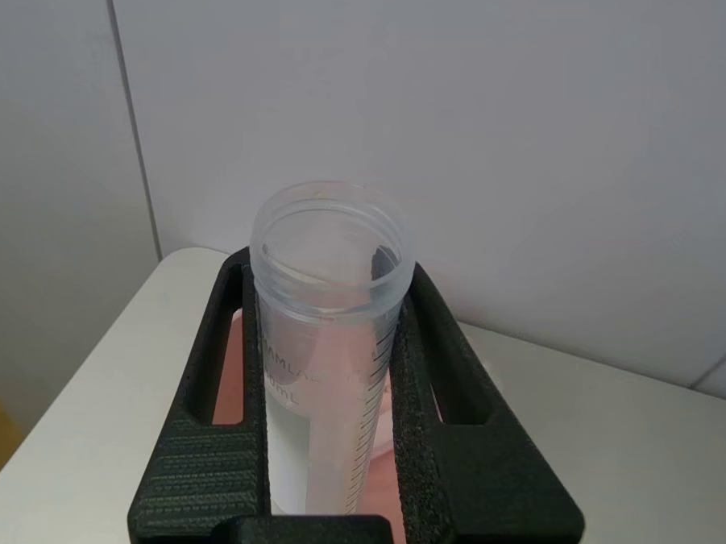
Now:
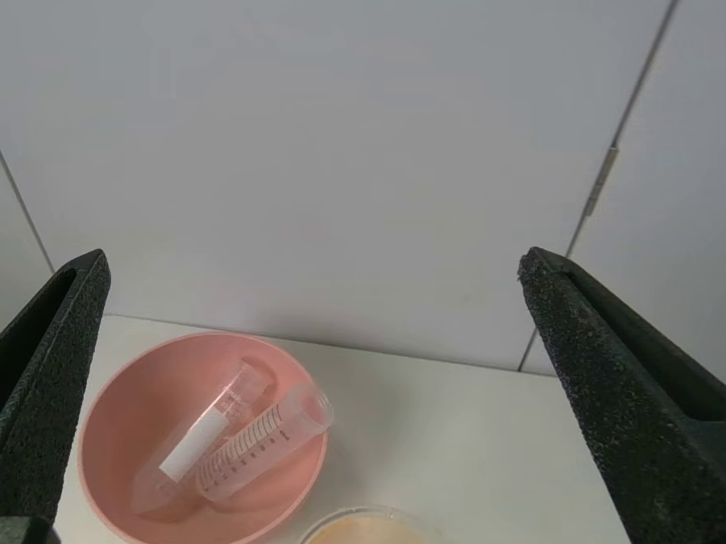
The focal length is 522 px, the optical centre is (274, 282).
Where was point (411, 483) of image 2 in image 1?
hidden
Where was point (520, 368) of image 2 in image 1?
[693, 385]
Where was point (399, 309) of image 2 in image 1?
[564, 292]
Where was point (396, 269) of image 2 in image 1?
[583, 243]
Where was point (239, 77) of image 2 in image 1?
out of view
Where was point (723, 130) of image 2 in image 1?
out of view
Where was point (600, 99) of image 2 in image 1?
out of view
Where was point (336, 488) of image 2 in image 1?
hidden
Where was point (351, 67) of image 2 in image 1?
out of view
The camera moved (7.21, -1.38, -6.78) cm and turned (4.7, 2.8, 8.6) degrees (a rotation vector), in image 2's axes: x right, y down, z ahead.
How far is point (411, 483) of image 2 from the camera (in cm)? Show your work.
Same point in image 1: hidden, so can't triangulate
Depth by eye ≈ 35.7 cm
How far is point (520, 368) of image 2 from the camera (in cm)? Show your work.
Same point in image 1: (693, 385)
Lens distortion: small
With the camera's turn undone = (693, 385) rotated by (-4.7, -2.8, -8.6) degrees = (672, 364)
Disparity in x = 672 - 520 = 152 px
Pixels from centre = 672 - 274 = 398 px
Depth = (focal length * move right - pixels from centre * move ahead) / disparity = (522 * 7.21 - 398 * (-6.78)) / 152 = (3763.62 - (-2698.44)) / 152 = 6462.06 / 152 = 42.5 cm
